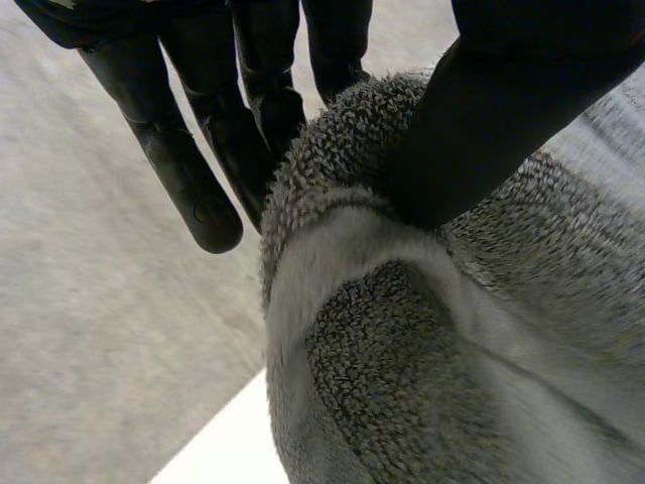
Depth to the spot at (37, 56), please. 60.5 centimeters
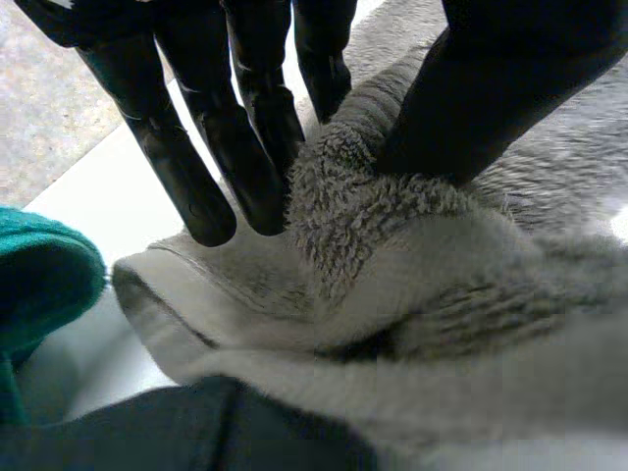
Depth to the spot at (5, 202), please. 49.0 centimeters
